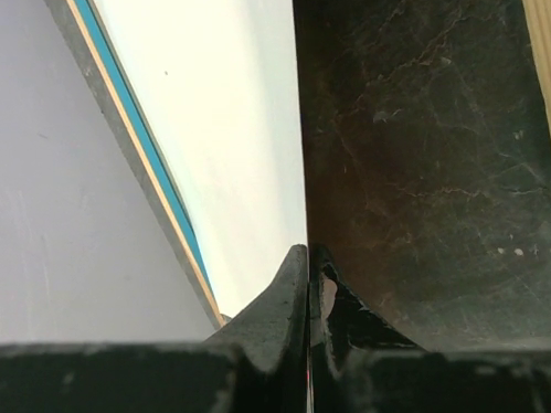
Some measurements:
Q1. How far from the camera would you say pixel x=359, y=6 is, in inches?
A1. 6.6 in.

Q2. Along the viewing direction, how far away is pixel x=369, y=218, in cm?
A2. 22.2 cm.

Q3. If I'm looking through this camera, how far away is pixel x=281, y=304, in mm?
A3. 95 mm.

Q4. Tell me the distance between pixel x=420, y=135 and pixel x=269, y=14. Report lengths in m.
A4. 0.089 m.

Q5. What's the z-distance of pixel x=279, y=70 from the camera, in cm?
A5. 22.5 cm.

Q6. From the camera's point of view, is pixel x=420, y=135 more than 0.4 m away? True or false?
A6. False.

